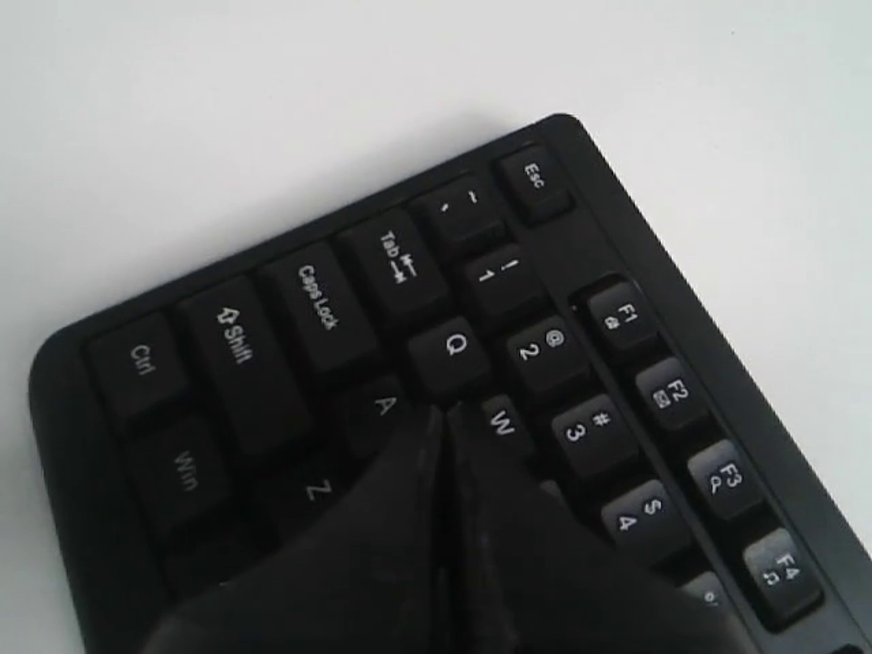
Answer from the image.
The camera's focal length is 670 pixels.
axial distance tip to the keyboard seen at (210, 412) = 2.0 cm.
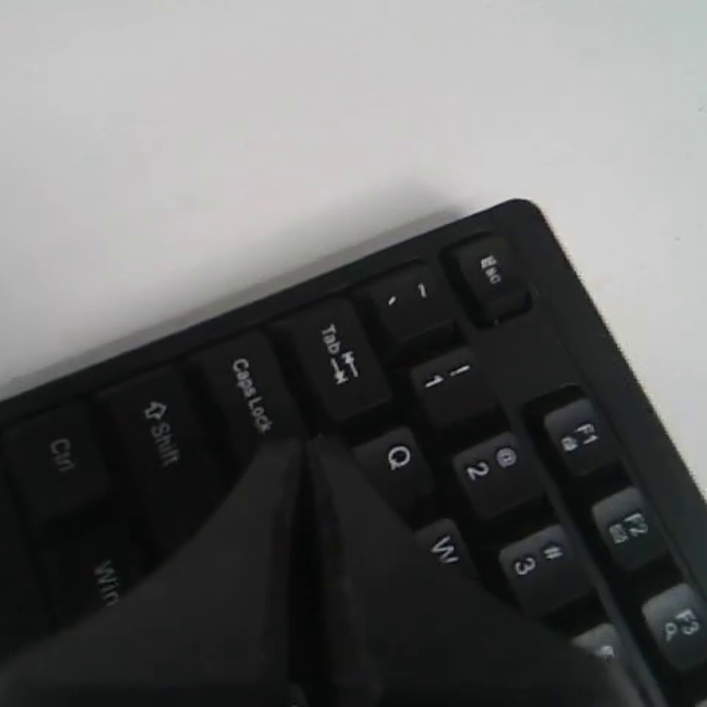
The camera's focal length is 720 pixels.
axial distance tip to the keyboard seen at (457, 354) = 3.7 cm.
